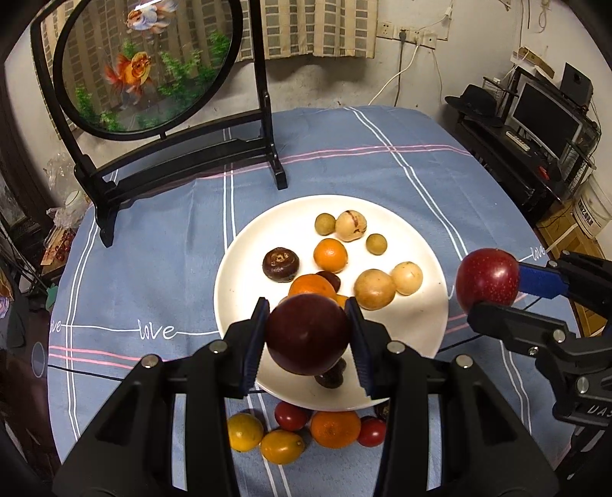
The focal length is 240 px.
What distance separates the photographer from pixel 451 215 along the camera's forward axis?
0.31 m

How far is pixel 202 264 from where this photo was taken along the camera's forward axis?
283 mm

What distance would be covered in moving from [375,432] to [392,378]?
0.521 ft

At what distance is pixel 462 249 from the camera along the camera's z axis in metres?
0.28

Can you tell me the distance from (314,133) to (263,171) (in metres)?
0.14

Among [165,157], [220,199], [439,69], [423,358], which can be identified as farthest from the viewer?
[439,69]

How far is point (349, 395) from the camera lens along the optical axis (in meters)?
0.18

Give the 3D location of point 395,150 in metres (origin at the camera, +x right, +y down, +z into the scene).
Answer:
(0.171, -0.176, 0.401)

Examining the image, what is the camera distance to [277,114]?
503mm

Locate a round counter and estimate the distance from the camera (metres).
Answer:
(160, 245), 0.301 metres

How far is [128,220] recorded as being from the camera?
0.34m

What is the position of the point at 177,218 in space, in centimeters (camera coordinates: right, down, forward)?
(-20.1, -3.7, 33.0)

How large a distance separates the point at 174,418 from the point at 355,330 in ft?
0.77

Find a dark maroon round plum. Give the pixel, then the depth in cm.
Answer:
[306, 338], 8.9 cm

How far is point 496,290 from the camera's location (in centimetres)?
8.0

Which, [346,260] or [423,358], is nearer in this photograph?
[423,358]

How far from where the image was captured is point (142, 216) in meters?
0.34

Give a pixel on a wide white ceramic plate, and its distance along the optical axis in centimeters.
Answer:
[236,275], 25.4 centimeters

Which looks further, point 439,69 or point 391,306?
point 439,69

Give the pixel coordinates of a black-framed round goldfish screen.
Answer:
(147, 65)

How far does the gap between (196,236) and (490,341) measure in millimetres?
422
